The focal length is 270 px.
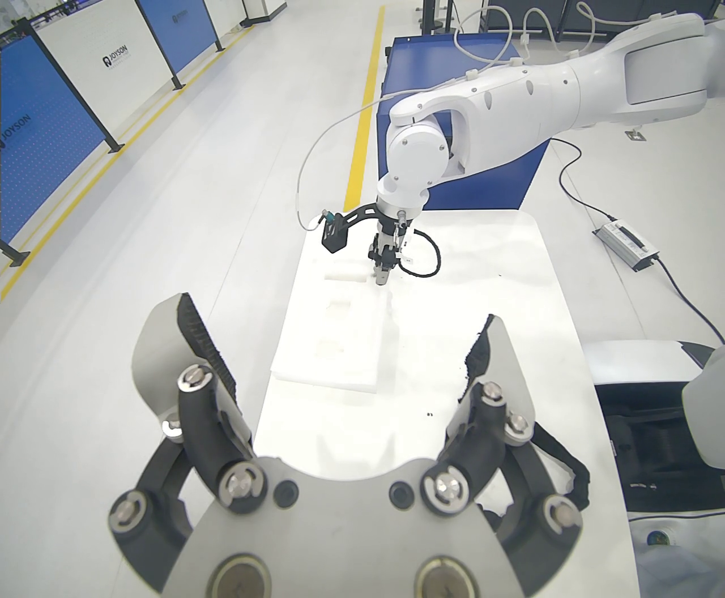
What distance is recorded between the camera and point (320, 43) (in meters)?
3.561

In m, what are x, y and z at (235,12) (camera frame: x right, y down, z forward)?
(-1.914, -5.030, 4.266)

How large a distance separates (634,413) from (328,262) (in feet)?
3.024

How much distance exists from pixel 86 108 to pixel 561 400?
153.55 inches

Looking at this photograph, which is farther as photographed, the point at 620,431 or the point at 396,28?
the point at 396,28

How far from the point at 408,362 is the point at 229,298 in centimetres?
118.4

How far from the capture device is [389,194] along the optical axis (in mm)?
389

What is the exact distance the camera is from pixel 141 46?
2742 mm

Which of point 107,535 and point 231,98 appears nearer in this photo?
point 107,535

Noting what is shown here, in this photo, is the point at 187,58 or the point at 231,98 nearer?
the point at 231,98

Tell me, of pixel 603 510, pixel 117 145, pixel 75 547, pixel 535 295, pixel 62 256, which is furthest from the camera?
pixel 117 145

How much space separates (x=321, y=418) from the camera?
19.28 inches

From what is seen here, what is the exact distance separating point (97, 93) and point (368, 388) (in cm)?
382.6

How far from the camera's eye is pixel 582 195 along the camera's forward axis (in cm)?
153.7

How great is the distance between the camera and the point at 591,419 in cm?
43.0

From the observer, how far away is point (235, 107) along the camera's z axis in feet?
8.997

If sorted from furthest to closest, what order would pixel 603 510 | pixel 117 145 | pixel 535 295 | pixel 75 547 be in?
pixel 117 145 > pixel 75 547 > pixel 535 295 > pixel 603 510

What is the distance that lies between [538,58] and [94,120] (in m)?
4.510

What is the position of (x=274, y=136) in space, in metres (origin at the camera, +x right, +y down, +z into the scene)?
(-0.626, -1.443, 2.294)

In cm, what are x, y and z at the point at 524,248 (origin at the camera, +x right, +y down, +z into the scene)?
(42.3, -13.3, 63.5)

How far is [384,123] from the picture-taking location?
0.637 metres

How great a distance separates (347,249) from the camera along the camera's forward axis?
2.314ft

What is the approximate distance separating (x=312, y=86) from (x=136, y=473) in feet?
11.406
